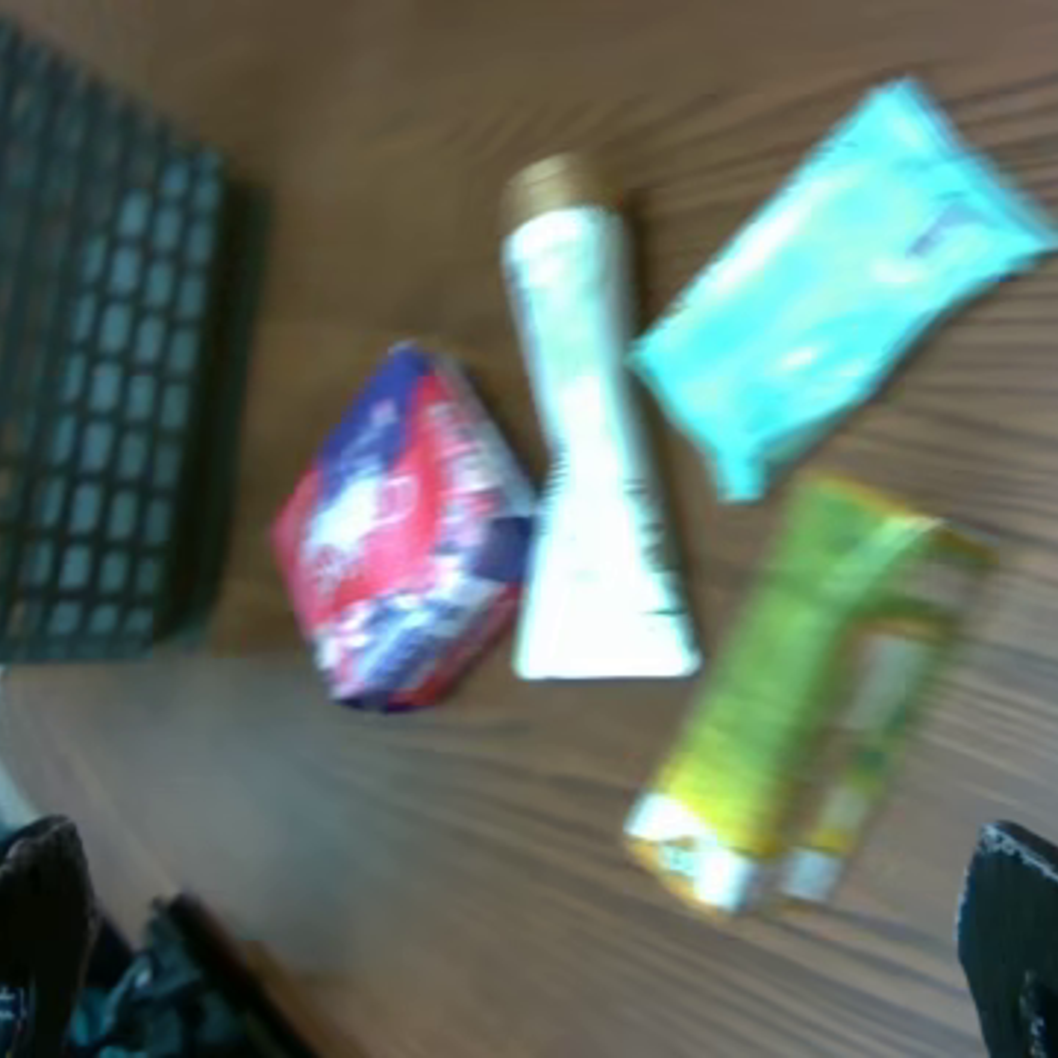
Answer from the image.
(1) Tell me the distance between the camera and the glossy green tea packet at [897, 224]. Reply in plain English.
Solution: The glossy green tea packet at [897, 224] is at a depth of 31.2 centimeters.
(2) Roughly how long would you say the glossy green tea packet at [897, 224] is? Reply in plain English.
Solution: Measured along its longest side, the glossy green tea packet at [897, 224] is about 13.2 centimeters.
